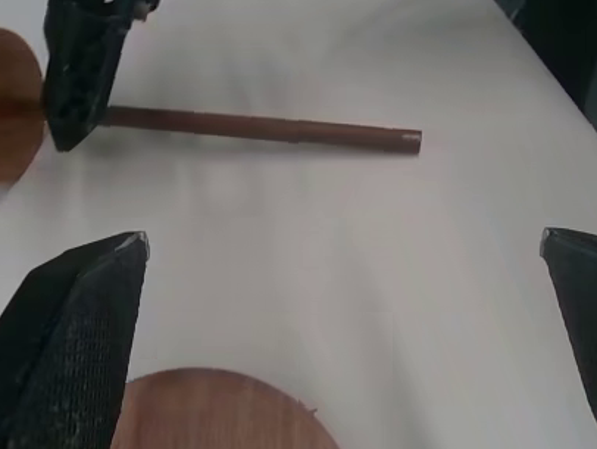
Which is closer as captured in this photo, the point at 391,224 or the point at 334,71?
the point at 391,224

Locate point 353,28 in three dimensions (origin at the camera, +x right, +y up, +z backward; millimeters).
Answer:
(36, 128, -373)

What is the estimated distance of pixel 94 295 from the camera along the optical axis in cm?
7.8

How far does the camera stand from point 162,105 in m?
0.361

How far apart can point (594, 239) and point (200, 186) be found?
0.241 m

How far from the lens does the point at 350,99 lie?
12.98 inches

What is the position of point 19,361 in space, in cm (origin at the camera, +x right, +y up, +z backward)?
(-3.0, -1.5, -6.2)

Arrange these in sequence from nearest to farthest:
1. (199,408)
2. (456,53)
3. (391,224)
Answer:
(199,408) → (391,224) → (456,53)

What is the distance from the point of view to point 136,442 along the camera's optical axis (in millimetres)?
219

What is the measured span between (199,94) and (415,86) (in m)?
0.133

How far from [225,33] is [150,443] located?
0.280 metres

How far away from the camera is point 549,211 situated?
0.845 ft

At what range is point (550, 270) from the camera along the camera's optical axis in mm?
103

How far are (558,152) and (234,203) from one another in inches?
6.30

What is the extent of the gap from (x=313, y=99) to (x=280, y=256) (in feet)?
0.361

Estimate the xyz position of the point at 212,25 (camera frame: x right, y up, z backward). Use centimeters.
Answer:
(-6.1, 14.2, -40.8)

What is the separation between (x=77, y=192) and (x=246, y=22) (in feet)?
0.554

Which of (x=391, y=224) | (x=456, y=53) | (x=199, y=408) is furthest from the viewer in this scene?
(x=456, y=53)

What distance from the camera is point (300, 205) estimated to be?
0.288 m

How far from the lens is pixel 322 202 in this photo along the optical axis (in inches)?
11.29

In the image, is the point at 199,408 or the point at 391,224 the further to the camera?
the point at 391,224

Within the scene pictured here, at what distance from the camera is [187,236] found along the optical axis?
0.290 metres

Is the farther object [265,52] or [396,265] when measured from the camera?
[265,52]
